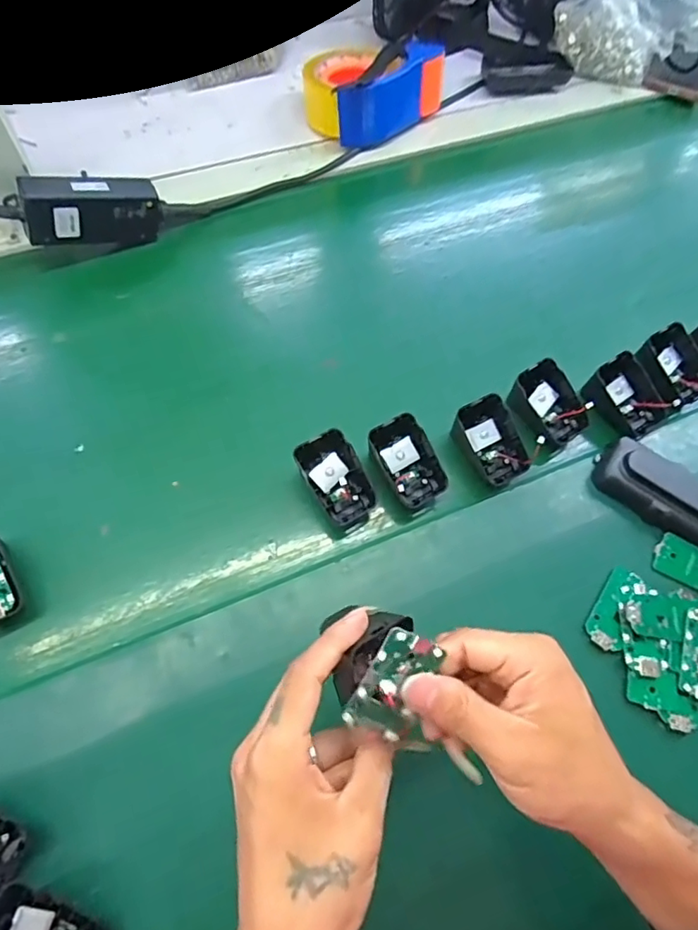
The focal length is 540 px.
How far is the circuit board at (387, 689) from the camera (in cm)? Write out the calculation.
Endpoints: (414, 632), (374, 731)
True size ≈ 5.3 cm
Size in the image = √((414 − 374)² + (731 − 632)²) = 107 px
Depth = focal length × true size / size in the image = 540 × 5.3 / 107 = 26.7 cm
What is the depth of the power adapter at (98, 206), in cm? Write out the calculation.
Endpoints: (21, 210), (162, 210)
True size ≈ 13.0 cm
Size in the image = 162 − 21 = 141 px
Depth = focal length × true size / size in the image = 540 × 13.0 / 141 = 49.8 cm
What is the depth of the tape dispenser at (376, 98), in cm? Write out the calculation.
Endpoints: (303, 93), (442, 93)
True size ≈ 15.7 cm
Size in the image = 442 − 303 = 139 px
Depth = focal length × true size / size in the image = 540 × 15.7 / 139 = 61.0 cm
